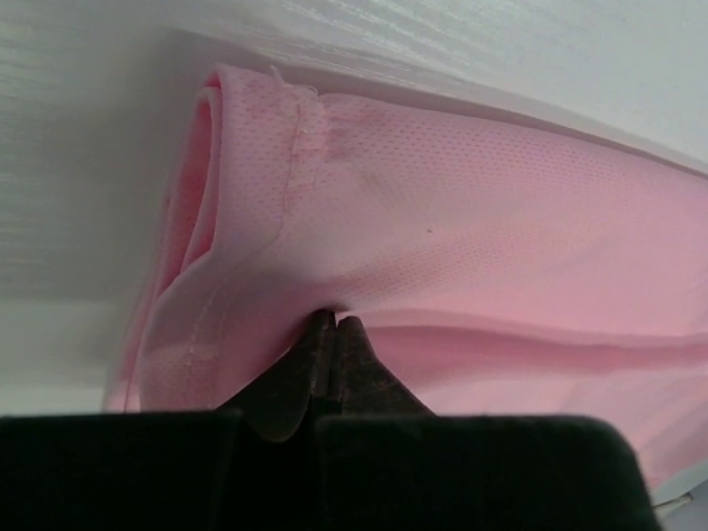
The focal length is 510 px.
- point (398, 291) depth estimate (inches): 5.9
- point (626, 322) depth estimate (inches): 8.8
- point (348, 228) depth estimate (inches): 5.0
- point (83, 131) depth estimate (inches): 3.7
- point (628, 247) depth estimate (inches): 7.1
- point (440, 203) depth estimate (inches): 5.2
